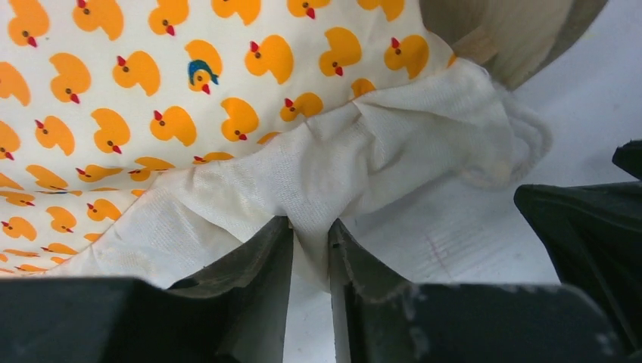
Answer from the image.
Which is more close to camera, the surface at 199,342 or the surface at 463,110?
the surface at 199,342
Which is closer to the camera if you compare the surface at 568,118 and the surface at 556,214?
the surface at 556,214
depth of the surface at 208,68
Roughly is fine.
112 mm
